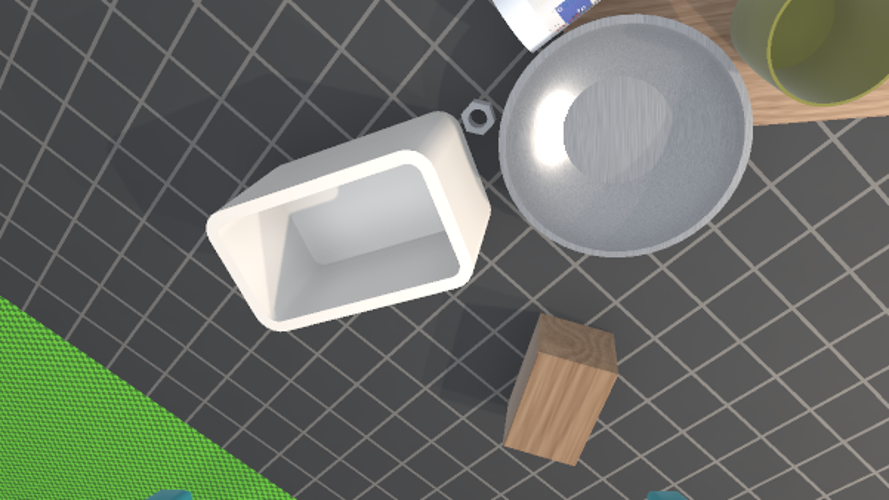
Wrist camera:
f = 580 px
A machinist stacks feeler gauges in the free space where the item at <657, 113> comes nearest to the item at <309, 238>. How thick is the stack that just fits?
0.023 meters.
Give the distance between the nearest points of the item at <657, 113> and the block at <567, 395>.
0.075 meters.
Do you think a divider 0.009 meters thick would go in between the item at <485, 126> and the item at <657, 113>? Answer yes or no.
Yes.
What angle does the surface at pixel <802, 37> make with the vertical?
90°.
